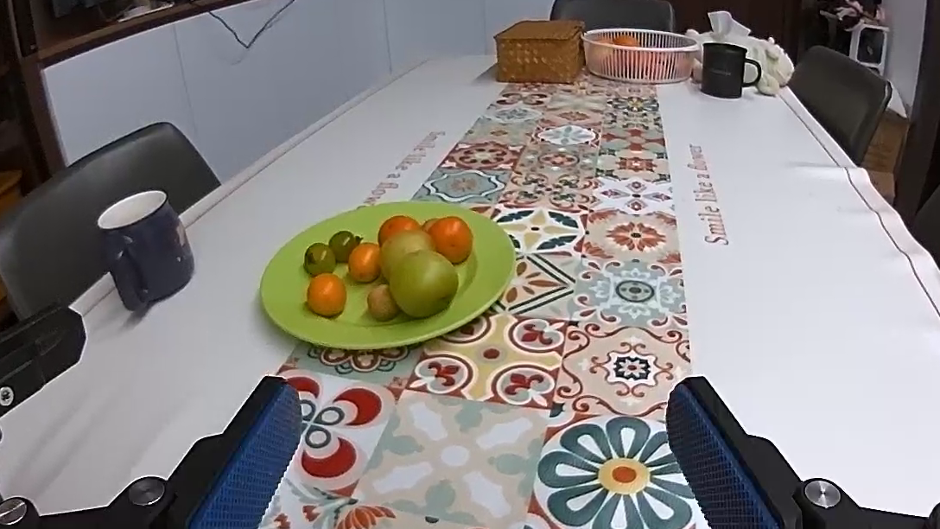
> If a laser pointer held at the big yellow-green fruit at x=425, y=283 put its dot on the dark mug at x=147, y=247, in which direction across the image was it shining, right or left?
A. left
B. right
A. left
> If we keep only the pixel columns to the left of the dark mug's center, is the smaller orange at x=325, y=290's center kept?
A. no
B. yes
A. no
